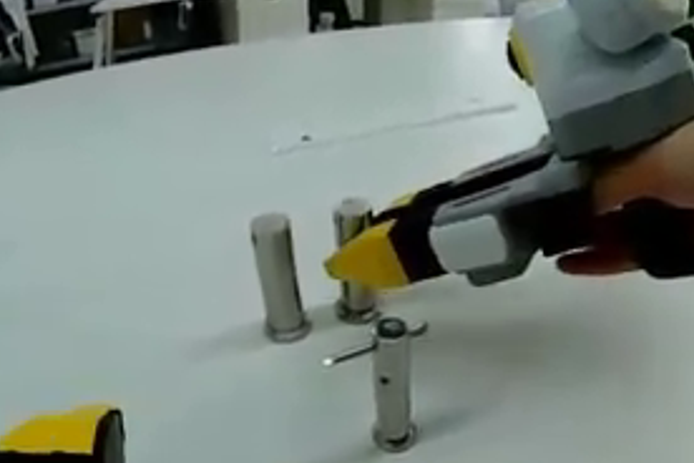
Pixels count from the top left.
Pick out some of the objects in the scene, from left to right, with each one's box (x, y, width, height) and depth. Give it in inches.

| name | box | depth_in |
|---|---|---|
| silver metal cylinder | [251, 214, 61, 128] | 9.4 |
| silver metal cylinder | [334, 199, 43, 123] | 10.7 |
| silver metal cylinder | [372, 317, 43, 136] | 6.9 |

